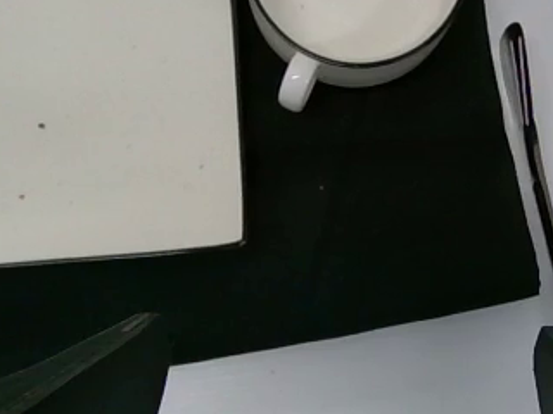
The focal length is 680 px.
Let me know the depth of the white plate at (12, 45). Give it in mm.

The white plate at (12, 45) sits about 370 mm away.

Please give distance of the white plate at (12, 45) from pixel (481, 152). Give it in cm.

Roughly 24.7 cm.

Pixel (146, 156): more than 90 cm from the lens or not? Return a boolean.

false

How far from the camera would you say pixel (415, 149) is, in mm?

The camera is 358 mm from pixel (415, 149).

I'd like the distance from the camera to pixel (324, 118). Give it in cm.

36.3 cm.

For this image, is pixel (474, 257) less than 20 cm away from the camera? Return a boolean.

false

